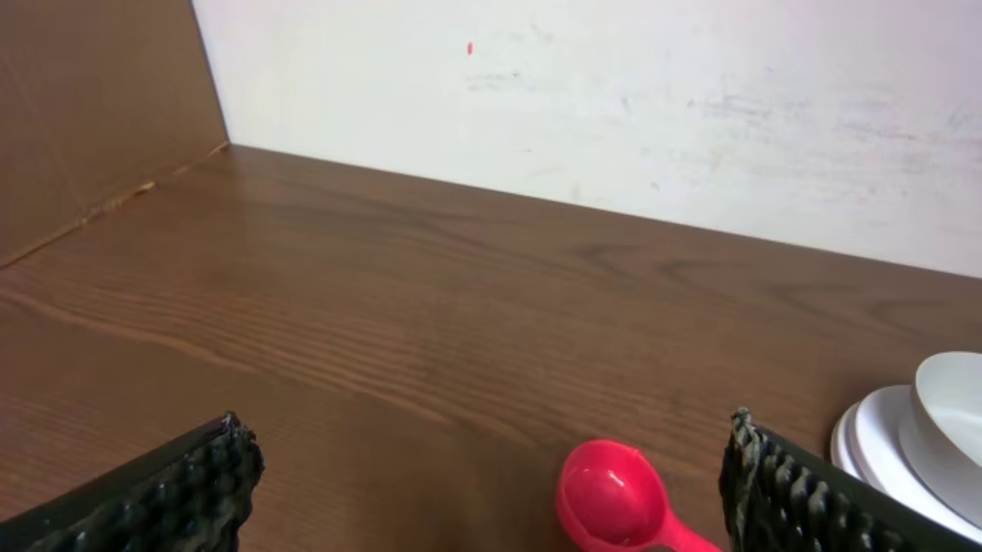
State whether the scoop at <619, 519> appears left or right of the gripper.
right
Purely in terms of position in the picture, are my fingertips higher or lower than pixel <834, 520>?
higher
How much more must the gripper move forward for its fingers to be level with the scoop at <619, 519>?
0.135 meters
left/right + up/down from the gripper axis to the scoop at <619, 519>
right: 0.076 meters; down: 0.193 meters
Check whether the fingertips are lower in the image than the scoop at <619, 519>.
no
